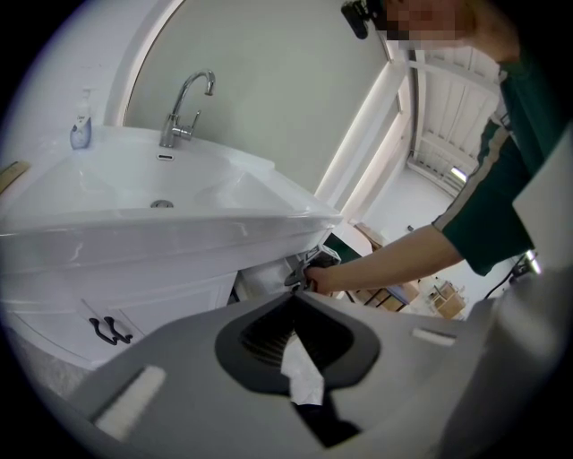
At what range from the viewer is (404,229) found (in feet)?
11.070

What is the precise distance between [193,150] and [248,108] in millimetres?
387

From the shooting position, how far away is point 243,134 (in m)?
0.621

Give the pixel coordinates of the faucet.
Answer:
(168, 132)

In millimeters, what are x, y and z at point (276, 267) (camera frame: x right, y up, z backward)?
(-48, -146, -493)

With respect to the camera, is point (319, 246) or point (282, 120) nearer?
point (319, 246)

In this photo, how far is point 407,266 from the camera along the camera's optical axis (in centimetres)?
20.8

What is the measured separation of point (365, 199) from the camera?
2.634 m

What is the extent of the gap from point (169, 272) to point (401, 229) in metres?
4.867

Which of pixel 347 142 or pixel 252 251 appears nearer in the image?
pixel 252 251

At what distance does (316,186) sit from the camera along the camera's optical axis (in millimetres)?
1364

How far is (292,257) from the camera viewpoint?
54.3 cm

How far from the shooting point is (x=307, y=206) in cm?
45.8

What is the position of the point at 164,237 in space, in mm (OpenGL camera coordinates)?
(-123, -8, -105)

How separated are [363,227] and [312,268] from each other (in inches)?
76.23

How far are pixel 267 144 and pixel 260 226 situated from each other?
0.753 m

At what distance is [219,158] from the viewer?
0.470 meters

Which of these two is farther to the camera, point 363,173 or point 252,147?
point 363,173
